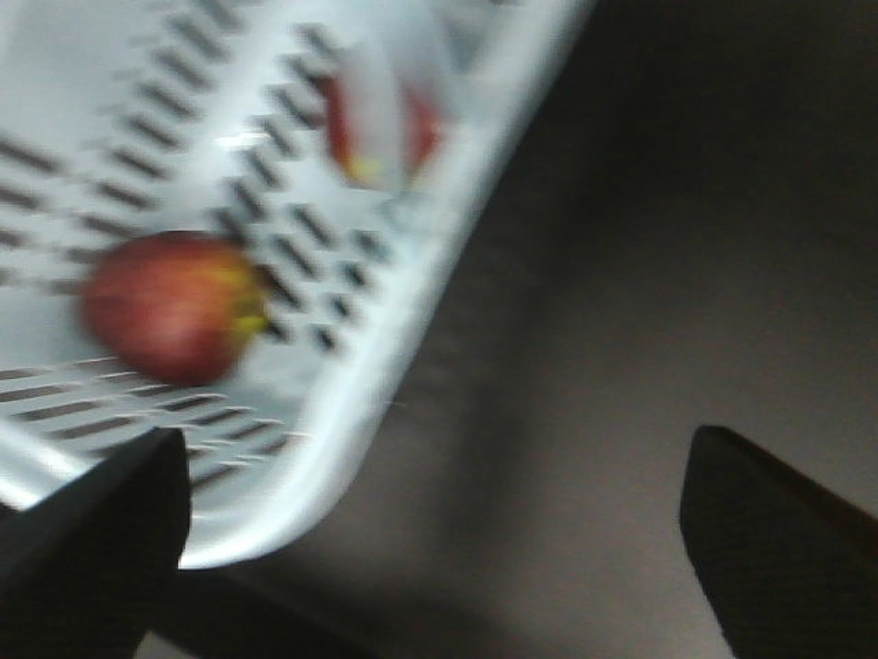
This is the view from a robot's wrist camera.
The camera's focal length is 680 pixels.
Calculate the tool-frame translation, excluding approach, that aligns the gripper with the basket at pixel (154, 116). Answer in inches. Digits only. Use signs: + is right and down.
-4.8, -1.6
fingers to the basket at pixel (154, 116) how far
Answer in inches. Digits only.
9.7
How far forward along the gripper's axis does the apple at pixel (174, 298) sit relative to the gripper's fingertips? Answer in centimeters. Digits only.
18.0
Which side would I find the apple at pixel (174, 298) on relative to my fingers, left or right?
left
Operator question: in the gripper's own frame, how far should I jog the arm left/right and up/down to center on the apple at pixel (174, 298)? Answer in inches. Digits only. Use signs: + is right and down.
-4.4, 1.3
